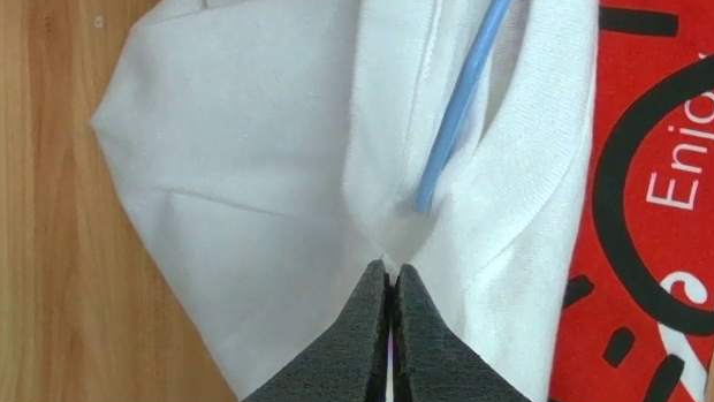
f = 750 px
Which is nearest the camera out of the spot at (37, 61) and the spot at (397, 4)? The spot at (397, 4).
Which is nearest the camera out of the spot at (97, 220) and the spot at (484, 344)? The spot at (484, 344).
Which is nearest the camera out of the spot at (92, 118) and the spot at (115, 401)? The spot at (92, 118).
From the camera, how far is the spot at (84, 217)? 24.8 centimetres.
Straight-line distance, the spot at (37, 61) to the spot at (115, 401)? 11.5 centimetres.
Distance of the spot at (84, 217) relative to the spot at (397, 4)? 13.0 centimetres.
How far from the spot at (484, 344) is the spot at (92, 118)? 12.8 centimetres.
